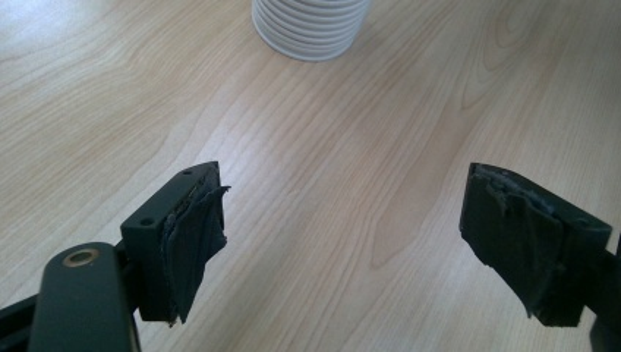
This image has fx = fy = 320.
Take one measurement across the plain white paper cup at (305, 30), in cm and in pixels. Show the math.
Physical size: about 6.4 cm
Edges: (257, 30), (358, 30)
Size in the image = 358 - 257 = 101 px
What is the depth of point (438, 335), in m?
0.159
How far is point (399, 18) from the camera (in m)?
0.235
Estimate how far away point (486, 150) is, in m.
0.207
